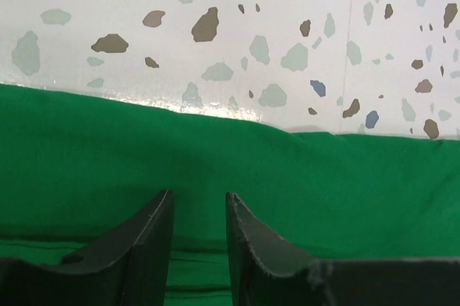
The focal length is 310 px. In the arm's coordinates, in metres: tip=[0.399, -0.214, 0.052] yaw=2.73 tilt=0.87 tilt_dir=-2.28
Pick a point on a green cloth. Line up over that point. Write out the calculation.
Green cloth: pixel (58, 165)
Spot straight below the gripper: (183, 188)
Error right in the picture ≈ -0.065 m
Error up in the picture ≈ 0.014 m
Picture right, in the arm's axes = (cos(yaw), sin(yaw)) = (cos(2.73), sin(2.73)) = (-0.916, 0.400)
Picture up, in the arm's axes = (-sin(yaw), cos(yaw)) = (-0.400, -0.916)
Move = error right * picture right + error up * picture up = -0.065 * (-0.916, 0.400) + 0.014 * (-0.400, -0.916) = (0.054, -0.039) m
New position = tip + move = (0.399, -0.214) + (0.054, -0.039) = (0.453, -0.253) m
Distance to move = sqrt(0.054^2 + (-0.039)^2) = 0.067 m
Lined up to begin with (within 0.02 m)? 0.067 >= 0.02, so no
